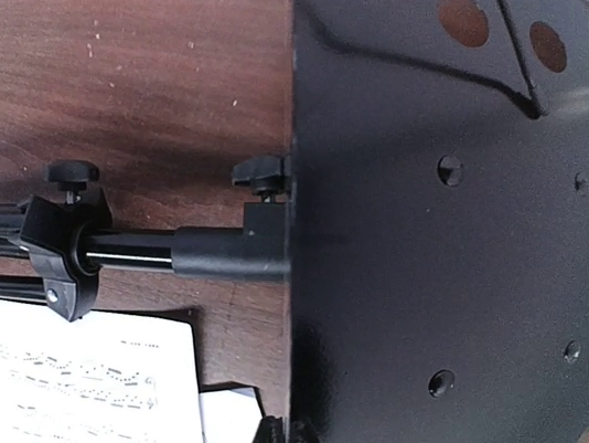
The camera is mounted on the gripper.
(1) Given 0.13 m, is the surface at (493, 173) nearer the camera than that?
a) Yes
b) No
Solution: a
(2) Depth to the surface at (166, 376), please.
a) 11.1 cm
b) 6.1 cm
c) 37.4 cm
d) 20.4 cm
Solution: d
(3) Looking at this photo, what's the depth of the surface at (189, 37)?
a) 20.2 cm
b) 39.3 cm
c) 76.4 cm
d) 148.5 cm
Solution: a
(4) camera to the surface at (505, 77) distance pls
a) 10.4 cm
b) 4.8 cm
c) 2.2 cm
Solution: a
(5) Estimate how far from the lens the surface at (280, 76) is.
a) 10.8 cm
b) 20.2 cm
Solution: b
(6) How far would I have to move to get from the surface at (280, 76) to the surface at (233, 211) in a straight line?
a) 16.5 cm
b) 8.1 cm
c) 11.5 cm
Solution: b
